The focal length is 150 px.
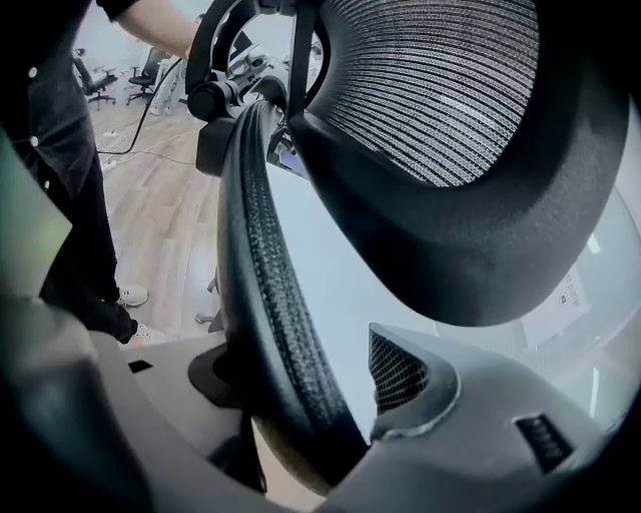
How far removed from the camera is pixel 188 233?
844 mm

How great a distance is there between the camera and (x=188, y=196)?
0.941m

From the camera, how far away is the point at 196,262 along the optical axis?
814mm

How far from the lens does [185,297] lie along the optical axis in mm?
683
